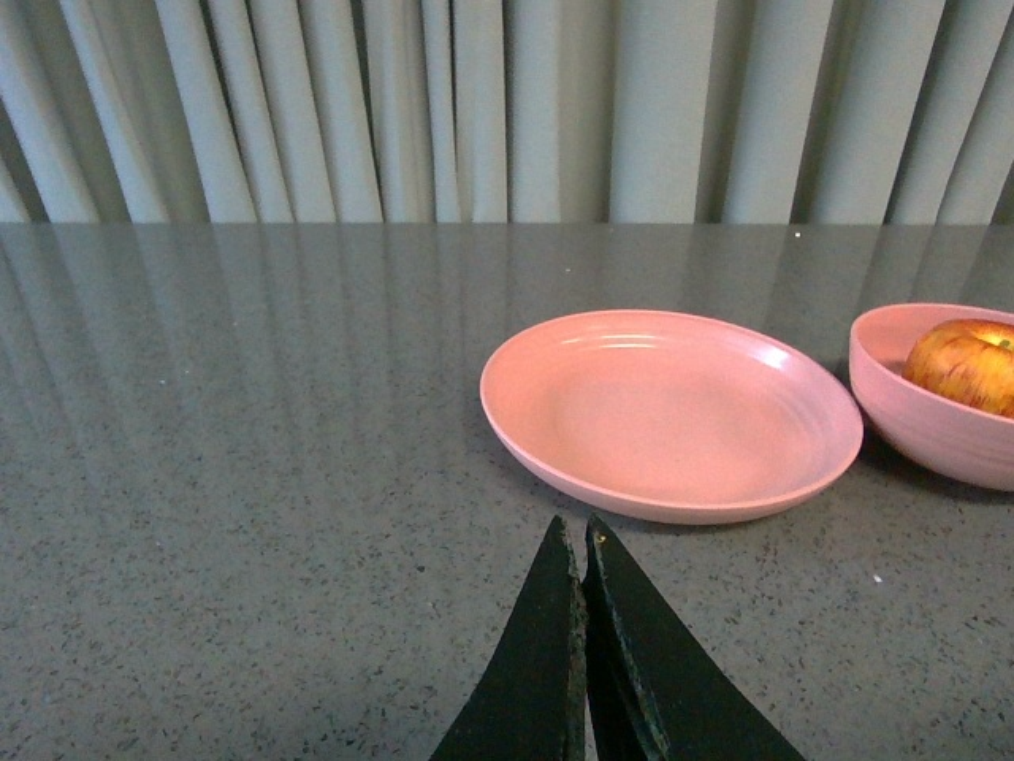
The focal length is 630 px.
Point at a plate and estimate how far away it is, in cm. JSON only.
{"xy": [672, 413], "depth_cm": 35.2}
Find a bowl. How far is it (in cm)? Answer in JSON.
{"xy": [938, 428], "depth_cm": 27.2}
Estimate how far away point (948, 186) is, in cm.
69.2
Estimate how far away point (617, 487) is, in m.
0.30
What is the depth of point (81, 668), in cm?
21.8
